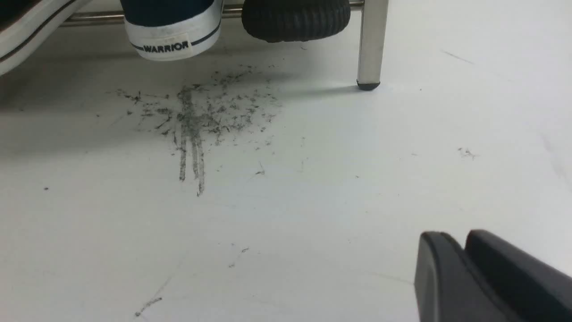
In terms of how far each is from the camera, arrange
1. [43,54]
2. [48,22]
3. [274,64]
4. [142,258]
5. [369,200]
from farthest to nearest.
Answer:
[43,54], [274,64], [48,22], [369,200], [142,258]

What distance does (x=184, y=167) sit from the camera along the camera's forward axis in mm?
321

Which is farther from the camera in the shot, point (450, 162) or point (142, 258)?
point (450, 162)

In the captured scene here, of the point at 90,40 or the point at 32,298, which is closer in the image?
the point at 32,298

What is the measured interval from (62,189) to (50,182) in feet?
0.051

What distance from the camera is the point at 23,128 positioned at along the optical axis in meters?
0.367

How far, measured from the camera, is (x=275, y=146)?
335 mm

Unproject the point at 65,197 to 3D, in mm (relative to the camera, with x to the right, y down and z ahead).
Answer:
(-169, 22, 302)

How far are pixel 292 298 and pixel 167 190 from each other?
129 mm

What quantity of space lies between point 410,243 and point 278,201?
9.4 centimetres

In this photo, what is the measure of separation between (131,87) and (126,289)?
0.771 feet

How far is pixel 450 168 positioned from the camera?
1.011ft

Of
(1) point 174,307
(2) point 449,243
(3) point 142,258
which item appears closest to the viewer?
(2) point 449,243

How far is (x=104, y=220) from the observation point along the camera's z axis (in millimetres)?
284

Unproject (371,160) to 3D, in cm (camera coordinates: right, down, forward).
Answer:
(6.0, -0.6, 31.8)

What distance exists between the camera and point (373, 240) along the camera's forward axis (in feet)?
0.862

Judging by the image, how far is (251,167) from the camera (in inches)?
12.49

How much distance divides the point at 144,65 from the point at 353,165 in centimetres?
26.9

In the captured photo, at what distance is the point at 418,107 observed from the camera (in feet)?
1.207

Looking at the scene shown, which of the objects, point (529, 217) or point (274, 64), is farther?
point (274, 64)

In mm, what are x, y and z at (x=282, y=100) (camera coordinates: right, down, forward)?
(-12, -64, 383)

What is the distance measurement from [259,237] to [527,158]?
0.214 m

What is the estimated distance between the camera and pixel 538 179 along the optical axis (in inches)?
11.70
